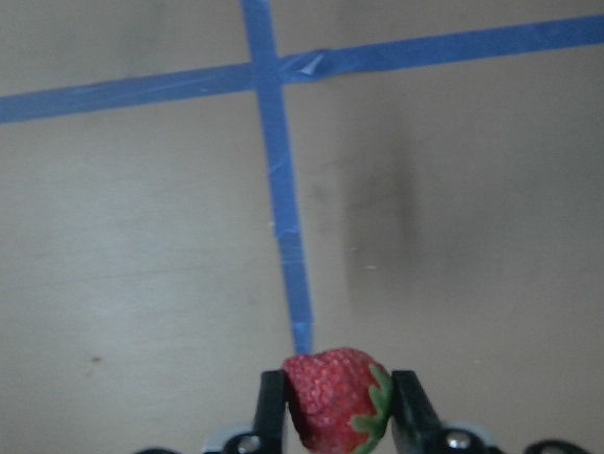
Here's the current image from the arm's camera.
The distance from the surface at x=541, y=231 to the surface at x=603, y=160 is 0.034m.
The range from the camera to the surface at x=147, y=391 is 0.217m.
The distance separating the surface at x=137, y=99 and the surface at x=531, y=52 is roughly 0.147m.
